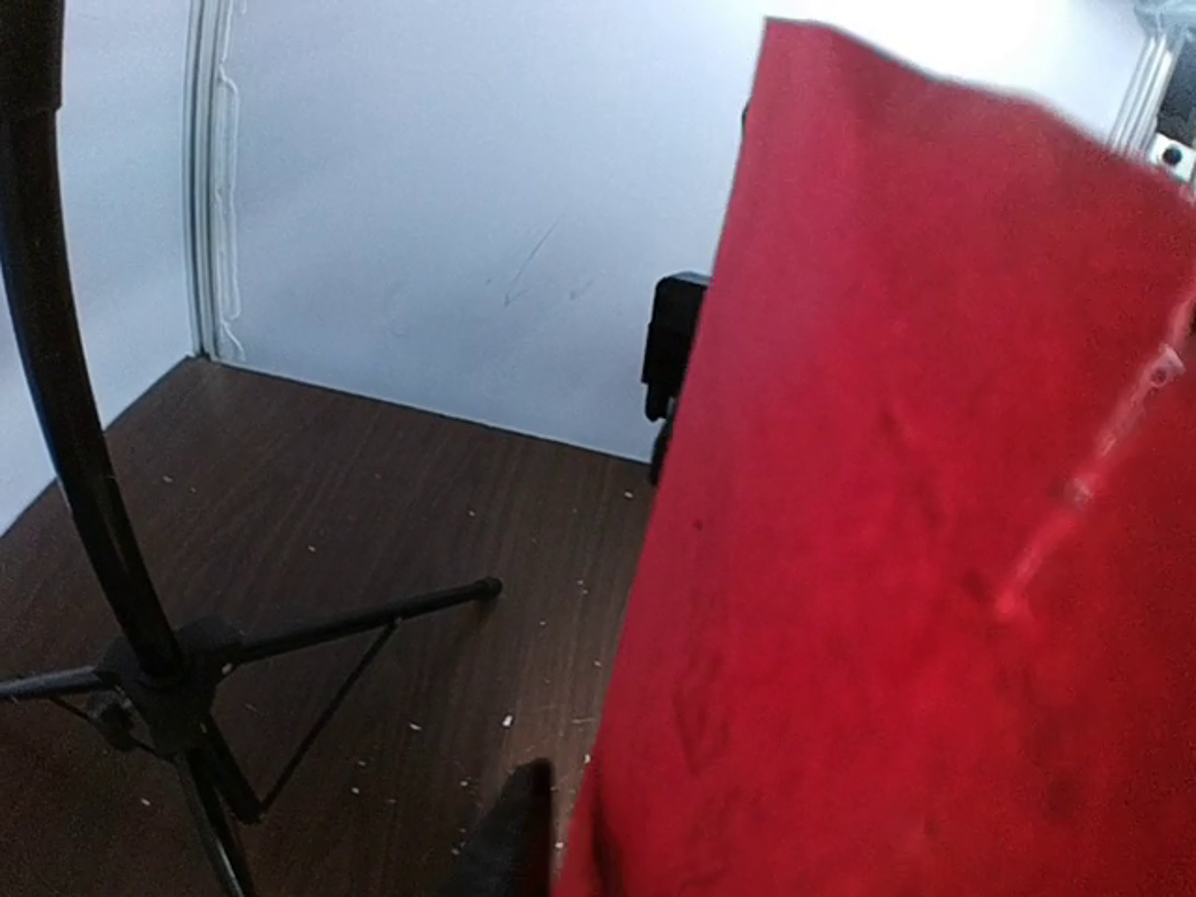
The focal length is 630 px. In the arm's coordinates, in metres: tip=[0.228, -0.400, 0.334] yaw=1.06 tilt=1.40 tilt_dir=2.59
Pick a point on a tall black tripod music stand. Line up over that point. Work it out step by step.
Tall black tripod music stand: at (159, 673)
Spot straight below the gripper: below the image
Gap right in the image ≈ -0.160 m
Gap up in the image ≈ 0.062 m
Image right, in the arm's axes = (cos(yaw), sin(yaw)) = (cos(1.06), sin(1.06)) = (0.489, 0.872)
Image up, in the arm's axes = (-sin(yaw), cos(yaw)) = (-0.872, 0.489)
Move = gap right · image right + gap up · image up = -0.160 · (0.489, 0.872) + 0.062 · (-0.872, 0.489) = (-0.132, -0.109) m
Goal = tip + move = (0.228, -0.400) + (-0.132, -0.109) = (0.096, -0.509) m
Distance to move = √((-0.132)² + (-0.109)²) = 0.171 m
Lined up to begin with (within 0.02 m)? 0.171 ≥ 0.02, so no
